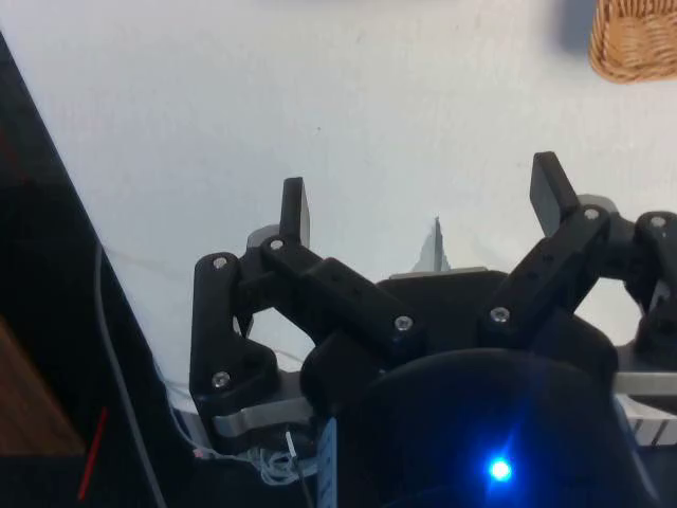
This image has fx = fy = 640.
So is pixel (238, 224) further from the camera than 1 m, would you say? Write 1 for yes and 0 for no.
0
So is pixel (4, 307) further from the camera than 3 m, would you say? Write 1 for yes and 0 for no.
0
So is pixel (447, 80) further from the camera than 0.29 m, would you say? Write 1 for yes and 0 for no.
1
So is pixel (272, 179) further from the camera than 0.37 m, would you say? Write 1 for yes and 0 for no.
1
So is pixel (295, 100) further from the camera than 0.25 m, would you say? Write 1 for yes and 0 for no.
1
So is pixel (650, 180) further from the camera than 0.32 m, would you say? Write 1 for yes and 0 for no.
1
